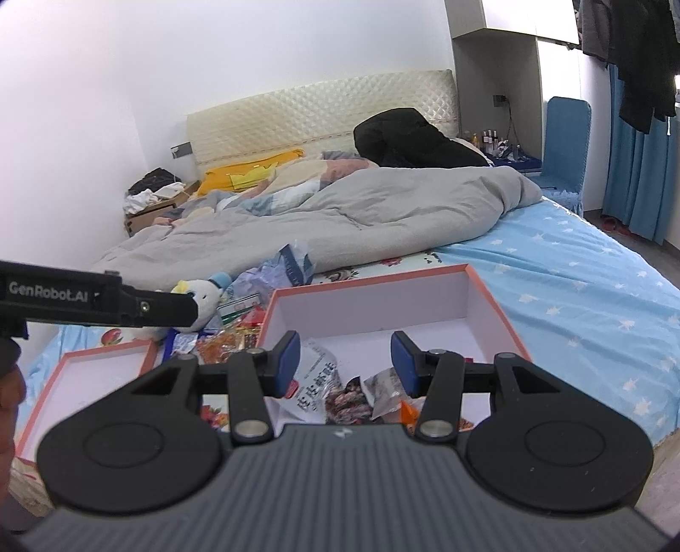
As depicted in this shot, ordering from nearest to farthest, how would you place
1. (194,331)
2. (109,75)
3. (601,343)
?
(601,343) < (194,331) < (109,75)

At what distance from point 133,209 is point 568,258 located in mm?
2211

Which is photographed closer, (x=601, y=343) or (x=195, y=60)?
(x=601, y=343)

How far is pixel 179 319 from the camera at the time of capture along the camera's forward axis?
0.506 ft

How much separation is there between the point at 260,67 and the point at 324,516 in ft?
7.381

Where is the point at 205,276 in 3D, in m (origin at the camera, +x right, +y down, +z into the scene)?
(-0.337, 0.035, 0.711)

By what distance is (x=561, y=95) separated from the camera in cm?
141.6

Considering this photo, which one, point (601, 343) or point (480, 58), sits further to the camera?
point (480, 58)

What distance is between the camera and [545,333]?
46.2cm

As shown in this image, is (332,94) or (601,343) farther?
(332,94)

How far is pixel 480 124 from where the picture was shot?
1926 mm

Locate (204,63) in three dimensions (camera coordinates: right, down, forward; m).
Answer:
(-0.969, -1.371, 1.699)

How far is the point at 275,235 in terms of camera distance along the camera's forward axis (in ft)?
2.762

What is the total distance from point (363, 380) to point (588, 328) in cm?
41.8

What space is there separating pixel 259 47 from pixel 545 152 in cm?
195.8

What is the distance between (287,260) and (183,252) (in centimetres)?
41.3

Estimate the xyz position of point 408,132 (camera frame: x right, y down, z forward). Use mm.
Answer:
(253, -521, 1179)

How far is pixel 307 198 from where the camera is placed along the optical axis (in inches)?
44.68

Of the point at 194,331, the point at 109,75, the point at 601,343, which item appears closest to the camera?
the point at 601,343

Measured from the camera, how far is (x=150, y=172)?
76.32 inches

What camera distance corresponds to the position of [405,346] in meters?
0.110

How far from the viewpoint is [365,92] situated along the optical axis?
180.6 cm

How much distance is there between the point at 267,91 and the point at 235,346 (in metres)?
1.849
